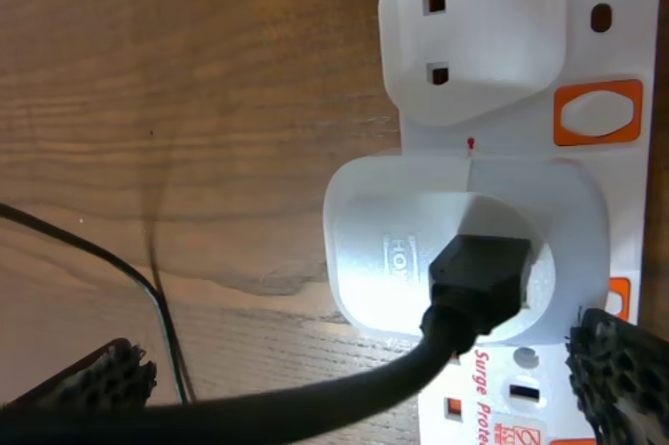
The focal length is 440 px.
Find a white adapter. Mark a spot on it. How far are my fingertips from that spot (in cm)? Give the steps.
Where the fingertips would meet: pixel (340, 361), depth ≈ 9.5 cm
White adapter: pixel (520, 40), depth ≈ 11.0 cm
Forward = object depth − fingertip depth = 11.0 − 9.5 = 1.5 cm
Right of the fingertips ≈ 4.6 cm
Down from the fingertips ≈ -7.6 cm
Straight-line distance = √(forward² + right² + down²) = √(1.5² + 4.6² + (-7.6)²) = 9.0 cm
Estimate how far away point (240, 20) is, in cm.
17.6
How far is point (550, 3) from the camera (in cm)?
10.5
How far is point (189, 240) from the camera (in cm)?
21.8
